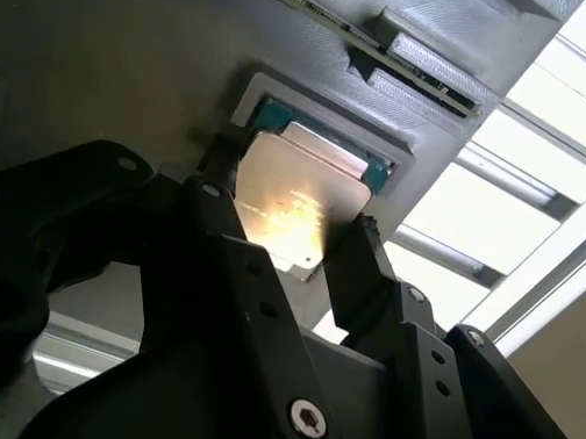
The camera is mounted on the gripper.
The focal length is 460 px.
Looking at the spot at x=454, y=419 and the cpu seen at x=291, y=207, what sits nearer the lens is the spot at x=454, y=419.
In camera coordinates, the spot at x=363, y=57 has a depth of 13.2 centimetres.
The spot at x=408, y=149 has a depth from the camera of 15.1 centimetres.
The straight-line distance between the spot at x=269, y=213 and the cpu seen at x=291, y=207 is 0.7 centimetres.
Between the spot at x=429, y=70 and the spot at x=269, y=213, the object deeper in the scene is the spot at x=269, y=213.
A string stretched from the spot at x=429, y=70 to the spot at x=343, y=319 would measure 7.3 centimetres.
